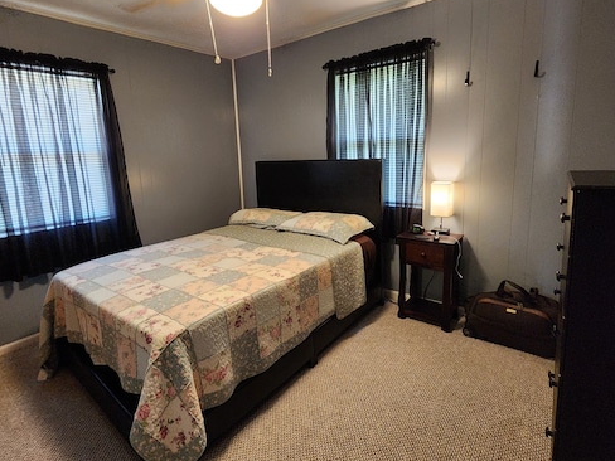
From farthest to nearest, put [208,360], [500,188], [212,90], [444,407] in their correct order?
[212,90], [500,188], [444,407], [208,360]

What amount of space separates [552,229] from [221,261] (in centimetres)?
233

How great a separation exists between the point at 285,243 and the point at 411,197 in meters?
1.17

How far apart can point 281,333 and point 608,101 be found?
7.99 ft

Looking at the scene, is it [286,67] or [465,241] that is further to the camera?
[286,67]

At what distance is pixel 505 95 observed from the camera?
7.65ft

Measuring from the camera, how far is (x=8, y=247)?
230 cm

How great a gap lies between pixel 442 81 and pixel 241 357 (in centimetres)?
246

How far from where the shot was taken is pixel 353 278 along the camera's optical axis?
253cm

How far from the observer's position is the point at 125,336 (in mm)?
1484

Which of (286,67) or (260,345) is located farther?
(286,67)

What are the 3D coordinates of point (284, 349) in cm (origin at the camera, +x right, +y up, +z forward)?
(-14, -67, 191)

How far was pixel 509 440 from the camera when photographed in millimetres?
1678

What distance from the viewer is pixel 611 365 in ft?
3.50

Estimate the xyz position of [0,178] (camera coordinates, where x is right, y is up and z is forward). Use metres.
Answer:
(-2.21, 0.38, 2.20)

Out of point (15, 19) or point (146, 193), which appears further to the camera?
point (146, 193)

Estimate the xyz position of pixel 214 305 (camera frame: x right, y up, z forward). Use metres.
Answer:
(-0.46, -0.36, 1.61)

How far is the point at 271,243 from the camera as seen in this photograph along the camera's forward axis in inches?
105

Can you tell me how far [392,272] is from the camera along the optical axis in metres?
3.16

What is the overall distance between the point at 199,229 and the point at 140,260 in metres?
1.46

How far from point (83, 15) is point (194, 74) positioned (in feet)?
3.61

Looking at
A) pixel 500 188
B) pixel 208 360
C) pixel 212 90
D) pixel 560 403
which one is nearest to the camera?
pixel 560 403

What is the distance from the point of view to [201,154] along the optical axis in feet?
11.7
